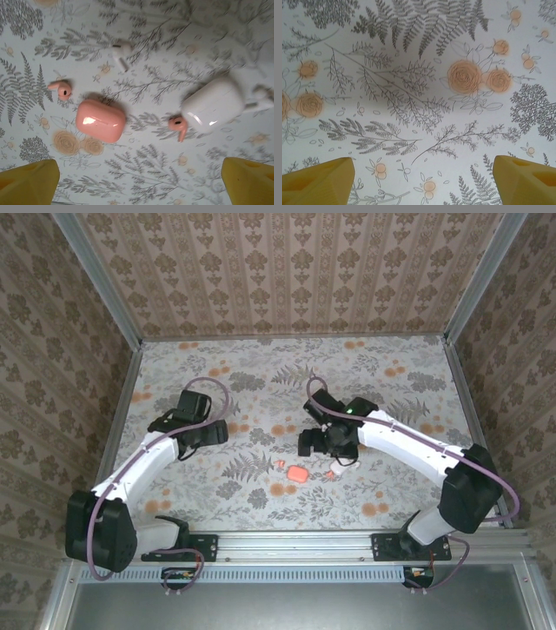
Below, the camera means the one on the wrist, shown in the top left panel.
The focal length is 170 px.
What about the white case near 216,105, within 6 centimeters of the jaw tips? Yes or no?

No.

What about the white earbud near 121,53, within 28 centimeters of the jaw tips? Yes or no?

Yes.

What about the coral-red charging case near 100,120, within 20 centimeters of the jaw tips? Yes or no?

Yes.

